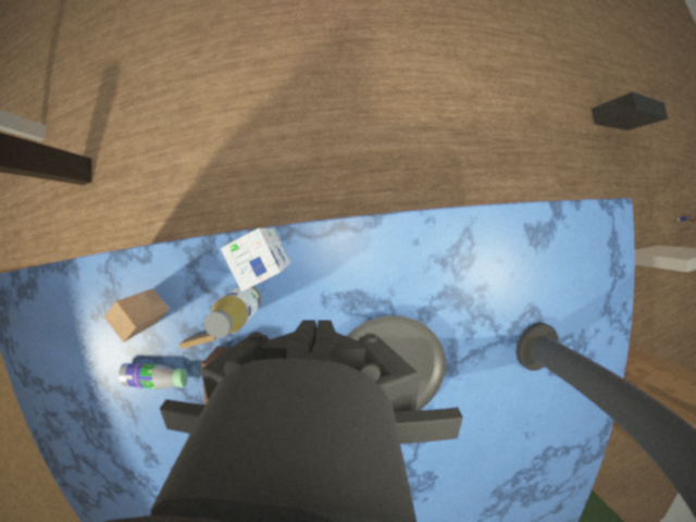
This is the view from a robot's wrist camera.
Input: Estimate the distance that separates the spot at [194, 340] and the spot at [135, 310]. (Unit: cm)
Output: 10 cm
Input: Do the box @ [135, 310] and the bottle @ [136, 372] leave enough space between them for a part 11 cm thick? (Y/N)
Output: N
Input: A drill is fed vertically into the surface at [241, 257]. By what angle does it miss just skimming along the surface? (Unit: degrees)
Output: 90 deg
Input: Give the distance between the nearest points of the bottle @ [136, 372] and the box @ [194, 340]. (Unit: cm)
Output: 4 cm
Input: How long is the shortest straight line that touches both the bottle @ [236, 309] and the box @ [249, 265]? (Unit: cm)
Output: 2 cm
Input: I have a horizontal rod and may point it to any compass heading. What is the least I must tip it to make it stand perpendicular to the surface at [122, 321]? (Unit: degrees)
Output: 89 deg
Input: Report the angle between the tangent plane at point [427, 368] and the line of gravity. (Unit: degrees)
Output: 89 deg
